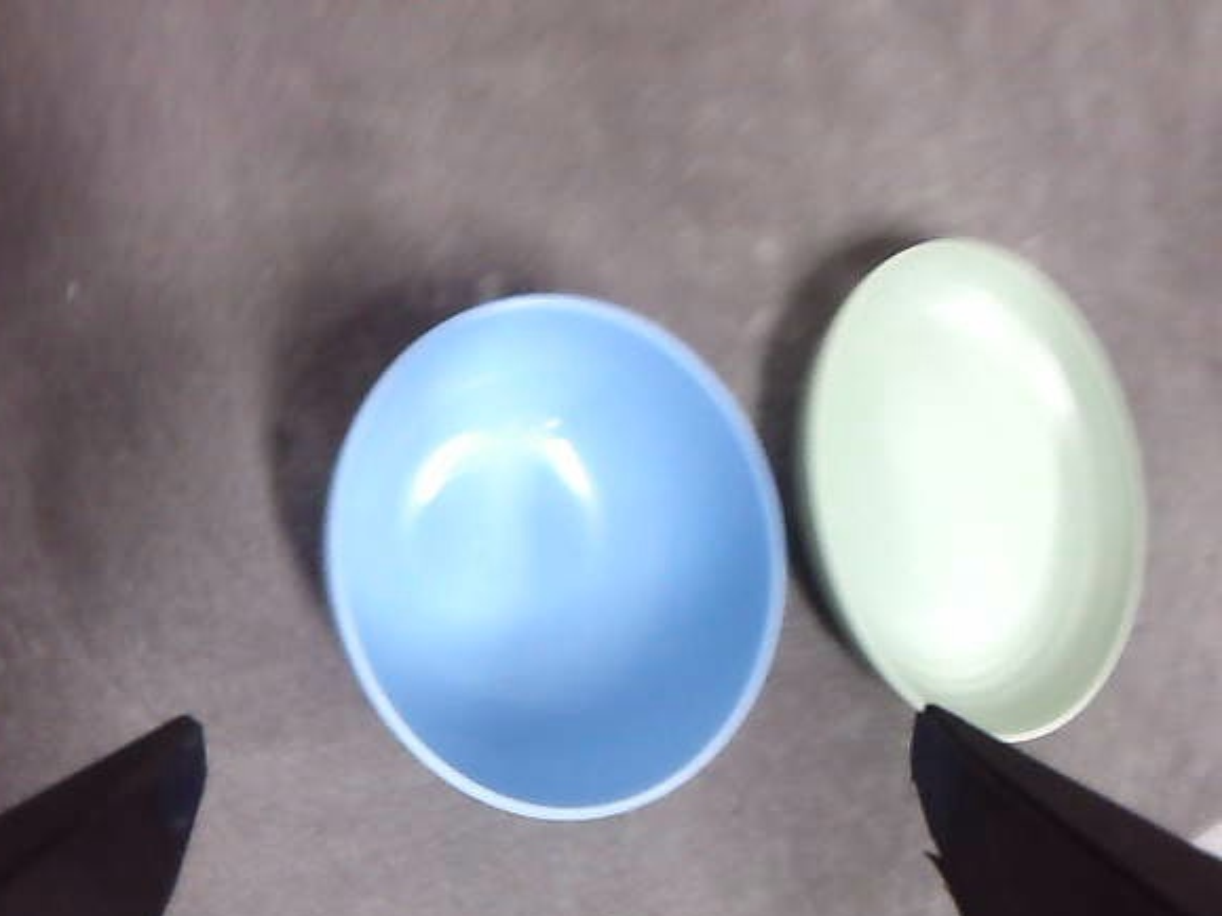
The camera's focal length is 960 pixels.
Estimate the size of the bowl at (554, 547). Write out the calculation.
Physical span: about 13.5 cm
Edge pixels: (554, 296), (554, 817)
Span in the image = 817 - 296 = 521 px
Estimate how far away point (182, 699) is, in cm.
25.0
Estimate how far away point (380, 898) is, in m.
0.27
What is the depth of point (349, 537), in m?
0.23
